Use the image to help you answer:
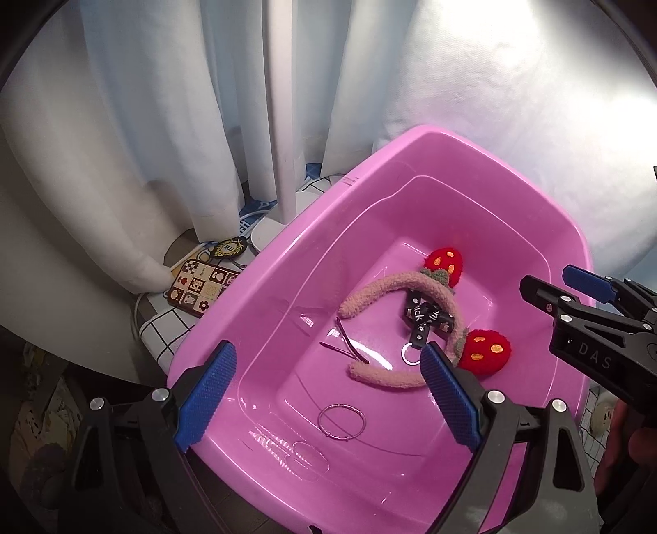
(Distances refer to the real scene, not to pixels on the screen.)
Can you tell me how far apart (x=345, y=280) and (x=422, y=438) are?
215 millimetres

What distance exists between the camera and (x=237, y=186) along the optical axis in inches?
13.12

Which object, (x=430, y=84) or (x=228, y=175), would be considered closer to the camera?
(x=430, y=84)

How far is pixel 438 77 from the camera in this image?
0.551 ft

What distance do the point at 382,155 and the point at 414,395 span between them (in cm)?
26.5

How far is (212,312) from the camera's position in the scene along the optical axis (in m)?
0.119

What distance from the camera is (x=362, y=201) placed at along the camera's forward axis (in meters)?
0.193

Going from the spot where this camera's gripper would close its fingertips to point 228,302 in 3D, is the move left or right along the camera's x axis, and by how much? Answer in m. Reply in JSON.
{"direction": "left", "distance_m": 0.052}

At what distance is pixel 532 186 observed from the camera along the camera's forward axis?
0.200 metres

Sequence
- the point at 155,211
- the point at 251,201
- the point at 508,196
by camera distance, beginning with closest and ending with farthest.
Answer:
the point at 508,196 → the point at 155,211 → the point at 251,201

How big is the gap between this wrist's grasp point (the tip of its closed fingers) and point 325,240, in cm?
7.4

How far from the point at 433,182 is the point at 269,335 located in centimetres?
25.9

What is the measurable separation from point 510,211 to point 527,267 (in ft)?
0.272

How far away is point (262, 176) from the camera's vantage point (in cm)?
35.5

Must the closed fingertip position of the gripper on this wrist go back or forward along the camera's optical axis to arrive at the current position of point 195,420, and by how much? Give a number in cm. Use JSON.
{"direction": "back", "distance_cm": 6.3}

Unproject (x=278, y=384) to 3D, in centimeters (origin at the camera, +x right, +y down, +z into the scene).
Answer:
(-5.5, 11.9, 25.0)

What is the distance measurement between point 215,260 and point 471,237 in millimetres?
365

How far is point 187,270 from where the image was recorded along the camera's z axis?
33.0 centimetres

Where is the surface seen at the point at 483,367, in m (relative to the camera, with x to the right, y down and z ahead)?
(0.178, 0.108, 0.236)

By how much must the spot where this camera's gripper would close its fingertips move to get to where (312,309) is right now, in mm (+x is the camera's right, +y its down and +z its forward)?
(-15, -2, 99)

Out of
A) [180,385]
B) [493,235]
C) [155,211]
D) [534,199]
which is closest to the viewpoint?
[180,385]

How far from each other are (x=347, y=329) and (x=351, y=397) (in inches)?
3.32

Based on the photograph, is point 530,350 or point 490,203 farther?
point 490,203

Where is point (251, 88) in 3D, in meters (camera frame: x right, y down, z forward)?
(-0.095, -0.226, 0.233)

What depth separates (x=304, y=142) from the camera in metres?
0.400

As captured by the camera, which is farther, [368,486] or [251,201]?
[251,201]

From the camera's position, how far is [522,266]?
265 mm
